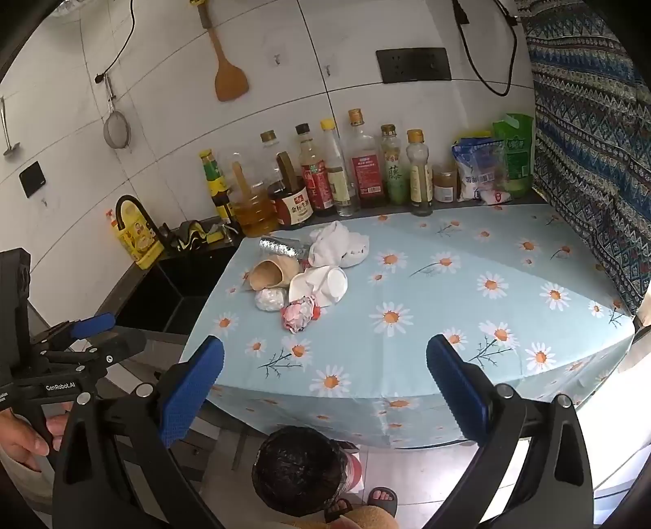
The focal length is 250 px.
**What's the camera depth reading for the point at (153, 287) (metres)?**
It's roughly 0.750 m from the lens.

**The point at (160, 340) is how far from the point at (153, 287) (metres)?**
I'd say 0.394 m.

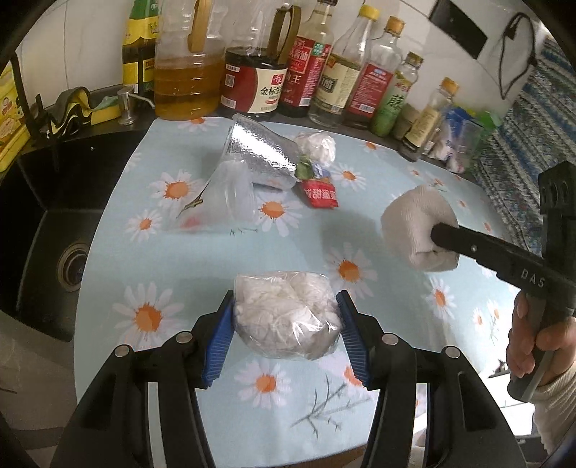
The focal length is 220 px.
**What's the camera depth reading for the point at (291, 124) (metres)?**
It's roughly 0.339 m from the lens.

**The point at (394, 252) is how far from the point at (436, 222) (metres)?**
I'd say 0.045 m.

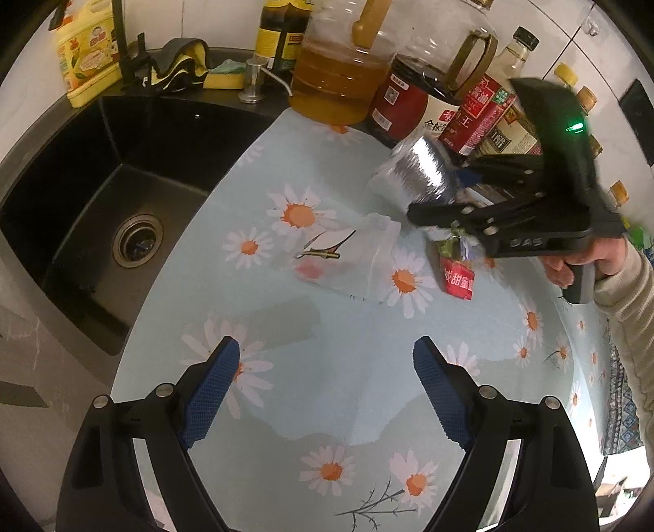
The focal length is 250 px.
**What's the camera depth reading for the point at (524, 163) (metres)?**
It's roughly 0.154 m from the lens.

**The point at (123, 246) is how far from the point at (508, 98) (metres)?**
I'd say 0.641 m.

